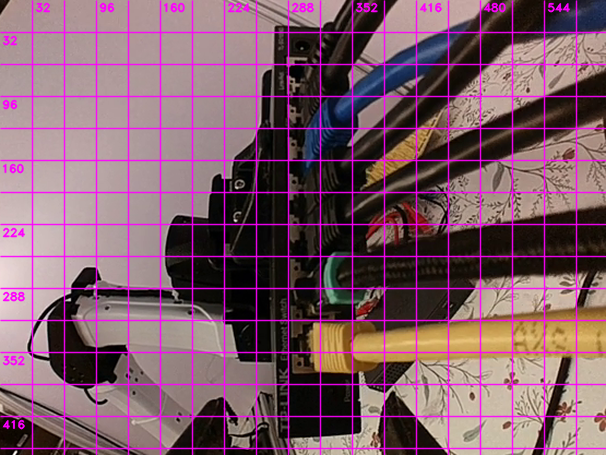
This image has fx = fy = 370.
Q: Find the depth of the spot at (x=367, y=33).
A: 80 millimeters
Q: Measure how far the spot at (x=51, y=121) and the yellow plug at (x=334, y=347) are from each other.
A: 788 millimeters
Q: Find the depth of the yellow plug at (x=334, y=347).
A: 77 millimeters
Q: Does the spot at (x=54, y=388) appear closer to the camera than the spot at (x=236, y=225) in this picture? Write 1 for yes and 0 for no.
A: 0
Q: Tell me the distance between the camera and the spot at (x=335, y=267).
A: 79 millimeters
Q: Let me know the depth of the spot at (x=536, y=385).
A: 223 millimeters
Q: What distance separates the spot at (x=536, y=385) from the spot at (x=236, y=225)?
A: 242 millimeters
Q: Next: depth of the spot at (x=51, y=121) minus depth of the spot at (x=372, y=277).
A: 552 millimeters
